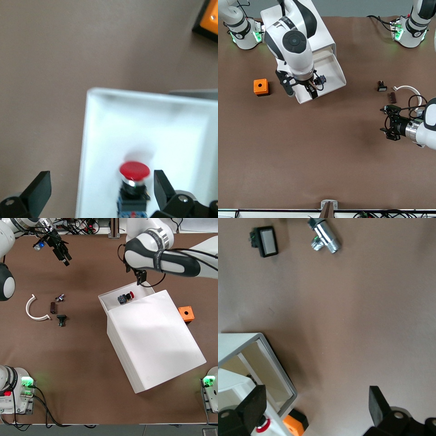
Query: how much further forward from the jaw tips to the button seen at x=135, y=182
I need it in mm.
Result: Only counting the approach direction, the button seen at x=135, y=182 is forward of the fingertip plane by 43 millimetres.
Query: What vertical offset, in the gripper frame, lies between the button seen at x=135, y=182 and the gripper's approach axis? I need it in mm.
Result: In the wrist view, the vertical jog that puts the tool tip in line with the button seen at x=135, y=182 is 33 millimetres down.
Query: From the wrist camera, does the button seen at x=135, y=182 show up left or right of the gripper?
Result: Horizontally, the button seen at x=135, y=182 is offset from the gripper to the right.
